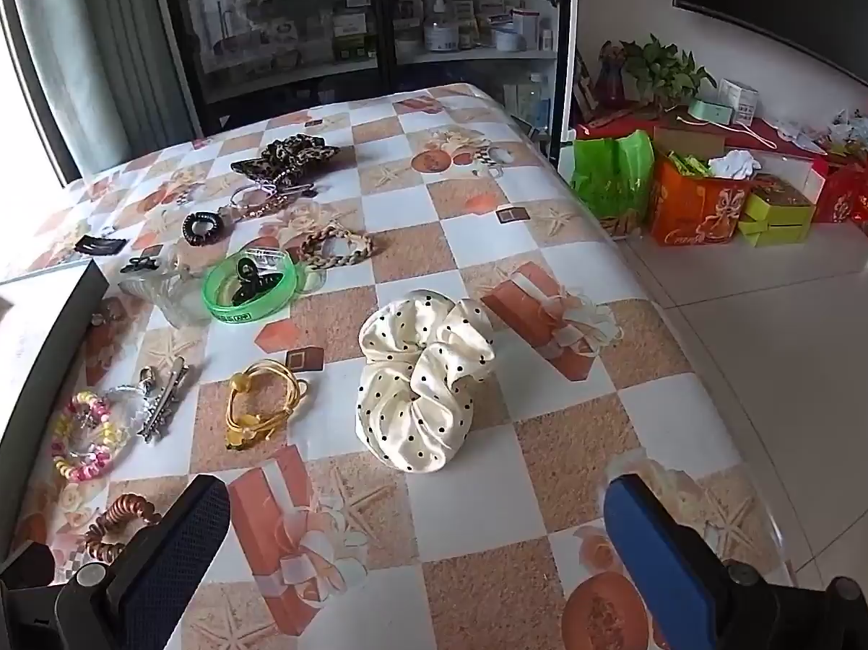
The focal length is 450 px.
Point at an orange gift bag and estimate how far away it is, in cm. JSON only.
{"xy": [695, 208], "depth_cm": 108.7}
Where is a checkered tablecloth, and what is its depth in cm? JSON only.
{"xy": [500, 619], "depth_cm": 17.2}
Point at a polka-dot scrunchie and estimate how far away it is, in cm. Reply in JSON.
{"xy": [420, 381], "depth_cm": 21.9}
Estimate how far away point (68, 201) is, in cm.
52.1
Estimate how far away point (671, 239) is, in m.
1.17
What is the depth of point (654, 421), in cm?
22.0
